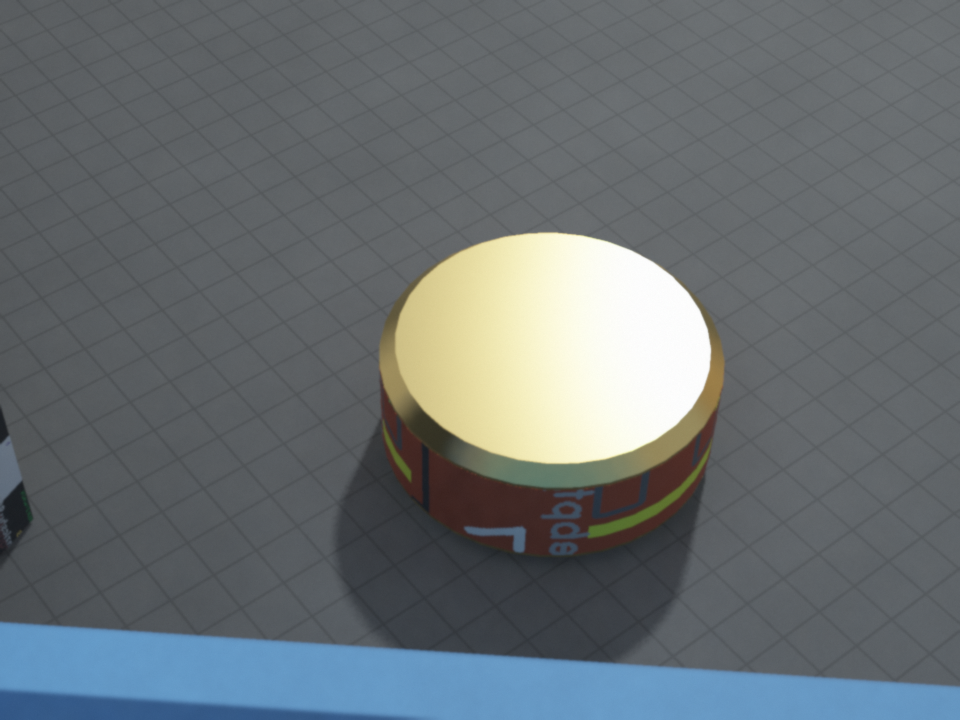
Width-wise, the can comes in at 8 centimeters.
